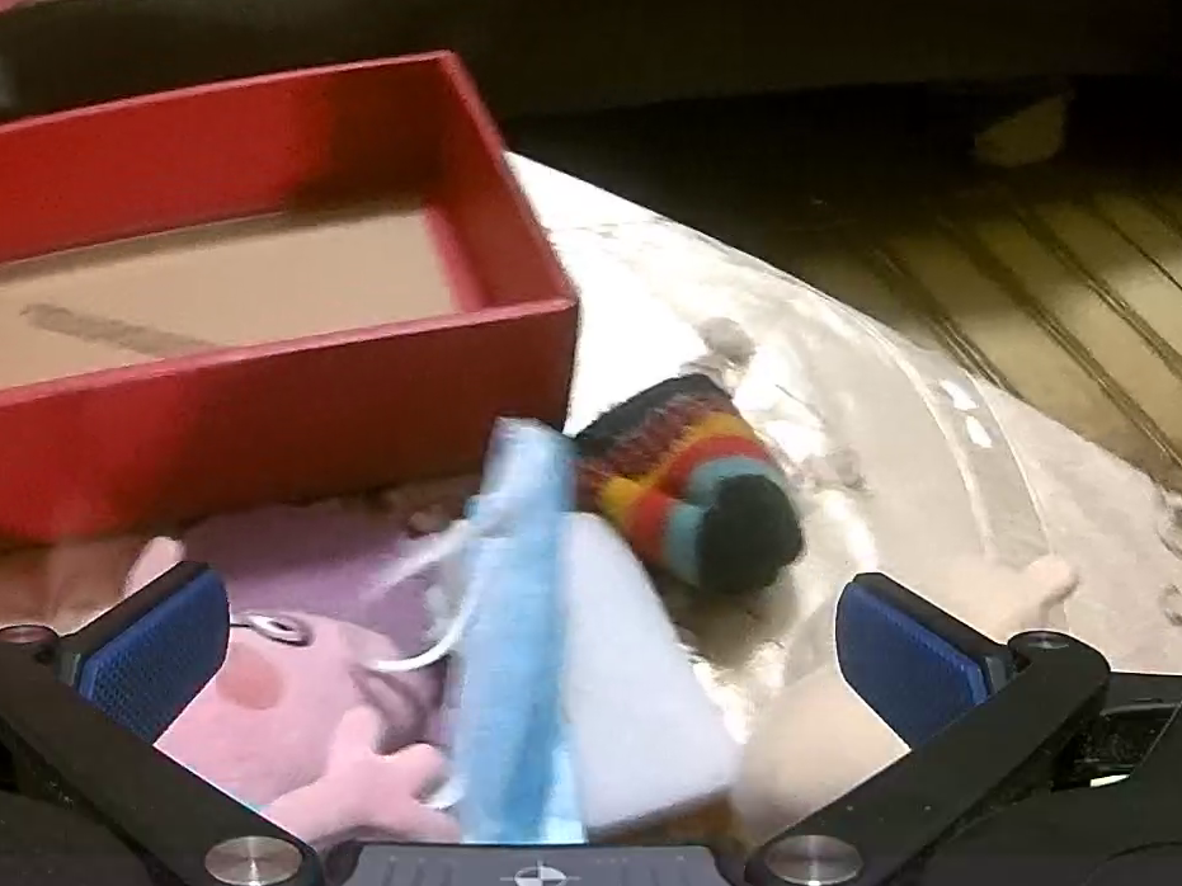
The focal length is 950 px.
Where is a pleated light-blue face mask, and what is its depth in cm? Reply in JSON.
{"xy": [523, 649], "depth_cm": 20.5}
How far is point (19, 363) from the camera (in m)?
0.35
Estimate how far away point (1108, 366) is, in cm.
80.3
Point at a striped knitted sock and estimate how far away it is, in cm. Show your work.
Location: (688, 484)
Endpoints: (627, 544), (764, 441)
Span in pixels = sqrt((764 - 627)**2 + (544 - 441)**2) = 171 px
Physical span ~ 5.6 cm
Distance = focal length * physical span / span in pixels = 950 * 5.6 / 171 = 31.1 cm
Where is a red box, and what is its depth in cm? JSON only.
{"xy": [161, 268], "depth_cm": 39.9}
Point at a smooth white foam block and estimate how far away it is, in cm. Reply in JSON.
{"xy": [644, 700], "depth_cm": 24.3}
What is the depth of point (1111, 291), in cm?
89.0
